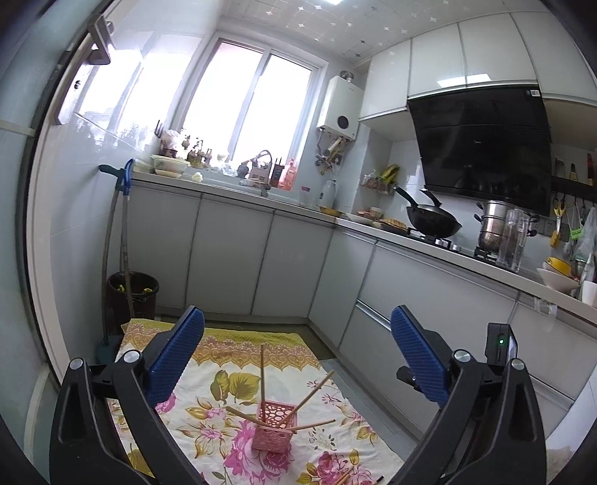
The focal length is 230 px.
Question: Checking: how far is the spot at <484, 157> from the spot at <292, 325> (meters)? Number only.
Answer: 1.61

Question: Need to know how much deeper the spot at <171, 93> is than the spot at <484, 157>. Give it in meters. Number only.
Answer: 0.23

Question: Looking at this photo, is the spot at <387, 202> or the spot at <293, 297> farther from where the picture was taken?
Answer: spot at <387, 202>

